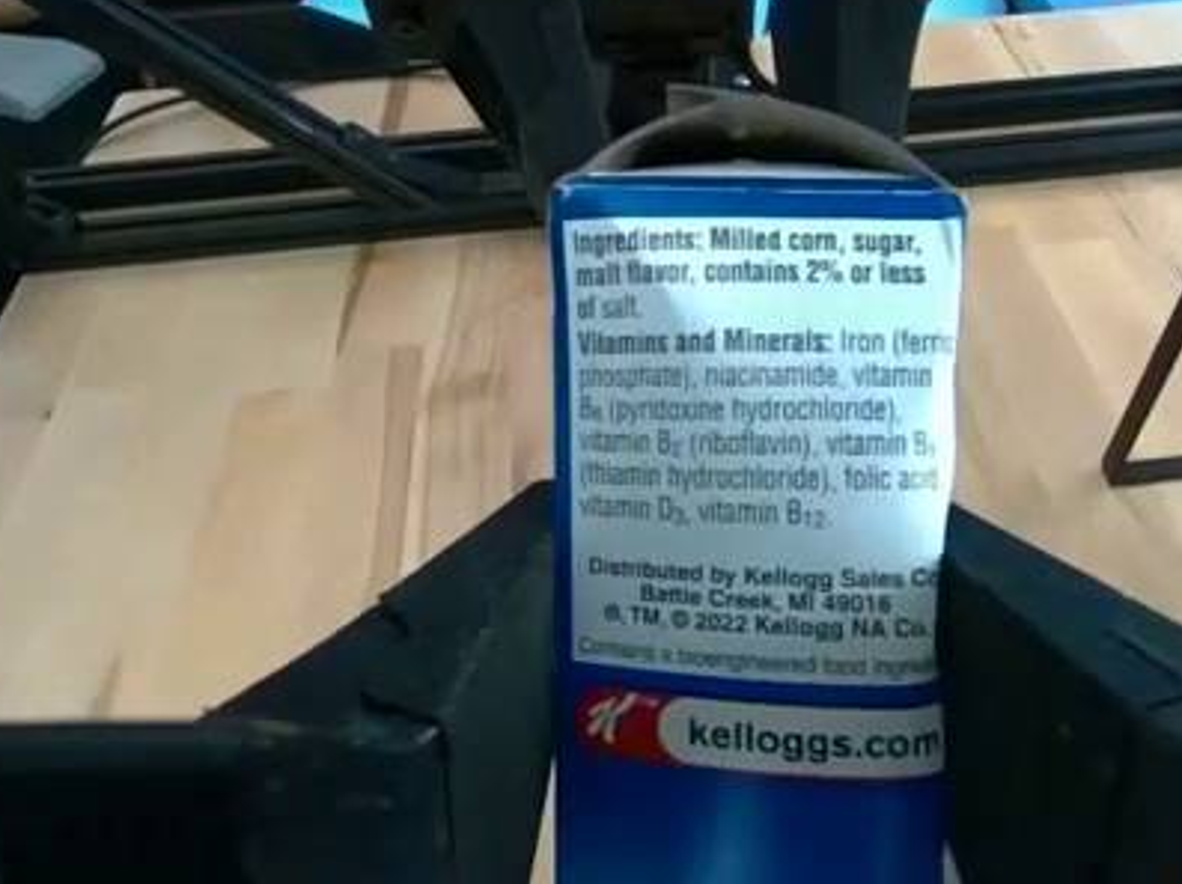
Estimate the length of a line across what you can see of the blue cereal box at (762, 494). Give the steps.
Real size ≈ 3.6 cm
Edge pixels: (558, 494), (948, 494)
Apparent size = 948 − 558 = 390 px
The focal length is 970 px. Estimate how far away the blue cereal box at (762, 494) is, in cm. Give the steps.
Depth = focal length × real size / apparent size = 970 × 3.6 / 390 = 9.0 cm
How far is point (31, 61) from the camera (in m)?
0.842
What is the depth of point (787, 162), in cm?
10.4
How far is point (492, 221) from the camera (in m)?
0.533
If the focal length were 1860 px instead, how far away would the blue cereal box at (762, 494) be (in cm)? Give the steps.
Depth = focal length × real size / apparent size = 1860 × 3.6 / 390 = 17.2 cm
